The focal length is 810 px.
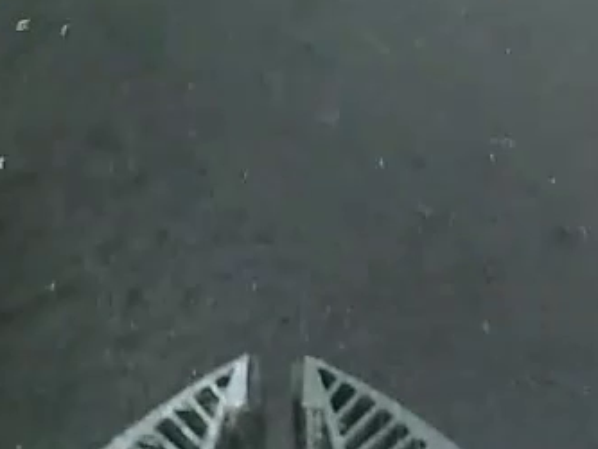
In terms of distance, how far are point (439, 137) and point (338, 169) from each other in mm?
43

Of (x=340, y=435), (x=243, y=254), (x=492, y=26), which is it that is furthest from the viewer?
(x=492, y=26)

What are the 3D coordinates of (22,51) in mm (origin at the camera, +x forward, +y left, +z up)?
(282, 94, 59)

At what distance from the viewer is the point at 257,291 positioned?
0.813ft

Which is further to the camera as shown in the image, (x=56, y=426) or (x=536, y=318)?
(x=536, y=318)

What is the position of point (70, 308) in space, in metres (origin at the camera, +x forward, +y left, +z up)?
(0.234, 0.065, -0.024)

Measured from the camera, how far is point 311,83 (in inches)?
11.72

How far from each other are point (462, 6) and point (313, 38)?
0.07m

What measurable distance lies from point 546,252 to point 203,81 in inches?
5.23

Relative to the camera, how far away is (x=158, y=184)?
0.26 metres

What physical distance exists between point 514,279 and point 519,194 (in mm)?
35

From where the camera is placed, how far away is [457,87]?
30.9 cm

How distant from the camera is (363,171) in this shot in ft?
0.92

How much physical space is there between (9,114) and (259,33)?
9.5 cm

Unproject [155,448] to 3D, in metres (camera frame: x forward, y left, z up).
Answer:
(0.108, 0.019, -0.030)

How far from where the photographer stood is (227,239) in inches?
10.07

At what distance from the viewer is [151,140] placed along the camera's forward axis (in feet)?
0.89

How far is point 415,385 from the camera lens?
0.24 m

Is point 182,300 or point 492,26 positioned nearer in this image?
point 182,300

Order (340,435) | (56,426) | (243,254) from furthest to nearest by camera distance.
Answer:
1. (243,254)
2. (56,426)
3. (340,435)

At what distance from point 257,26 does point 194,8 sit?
2.4cm

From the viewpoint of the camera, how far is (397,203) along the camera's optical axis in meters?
0.28
